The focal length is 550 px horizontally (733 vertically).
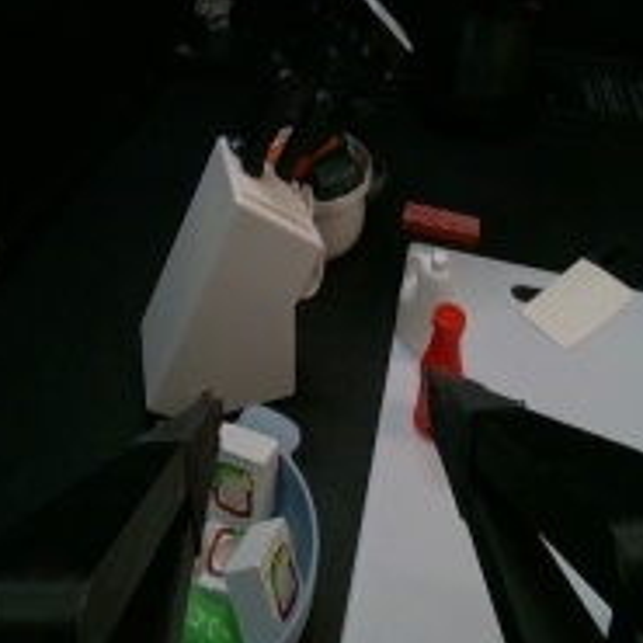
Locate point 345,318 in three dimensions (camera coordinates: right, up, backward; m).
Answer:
(0.021, 0.002, -0.468)

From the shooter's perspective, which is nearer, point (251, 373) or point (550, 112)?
point (251, 373)

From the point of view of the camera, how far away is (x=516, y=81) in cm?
68.8

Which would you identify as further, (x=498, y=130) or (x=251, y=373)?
(x=498, y=130)

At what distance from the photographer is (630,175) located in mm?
622

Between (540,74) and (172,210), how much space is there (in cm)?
53.5

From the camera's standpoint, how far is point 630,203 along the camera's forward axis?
1.936 feet

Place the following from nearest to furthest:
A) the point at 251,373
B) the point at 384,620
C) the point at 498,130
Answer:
1. the point at 384,620
2. the point at 251,373
3. the point at 498,130

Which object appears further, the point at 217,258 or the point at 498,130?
the point at 498,130

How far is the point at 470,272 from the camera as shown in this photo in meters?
0.509

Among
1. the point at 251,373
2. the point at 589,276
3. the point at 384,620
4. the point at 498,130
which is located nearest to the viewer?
the point at 384,620

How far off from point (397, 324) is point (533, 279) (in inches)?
5.86

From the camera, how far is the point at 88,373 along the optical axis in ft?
1.403

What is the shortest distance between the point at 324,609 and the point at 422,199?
368mm

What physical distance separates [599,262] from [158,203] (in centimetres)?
44.9

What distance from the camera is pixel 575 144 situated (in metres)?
0.659

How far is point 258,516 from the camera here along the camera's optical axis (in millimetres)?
307

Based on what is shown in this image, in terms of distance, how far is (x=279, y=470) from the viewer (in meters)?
0.318

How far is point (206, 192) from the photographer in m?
0.375

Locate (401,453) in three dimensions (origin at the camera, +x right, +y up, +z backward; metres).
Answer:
(0.055, -0.069, -0.378)

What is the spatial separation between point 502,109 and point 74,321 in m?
0.528

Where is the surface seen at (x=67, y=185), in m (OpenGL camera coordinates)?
(-0.280, 0.112, -0.595)

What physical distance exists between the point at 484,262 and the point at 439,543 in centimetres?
24.6
